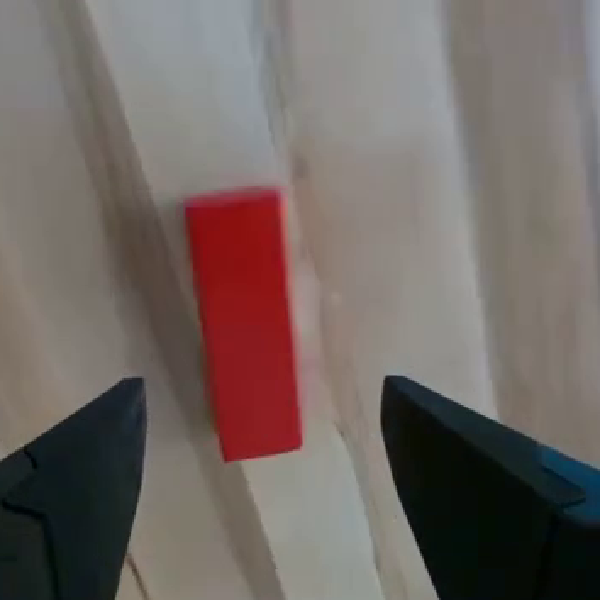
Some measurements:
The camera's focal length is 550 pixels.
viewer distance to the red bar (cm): 15.1
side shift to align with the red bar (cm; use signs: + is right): -0.4
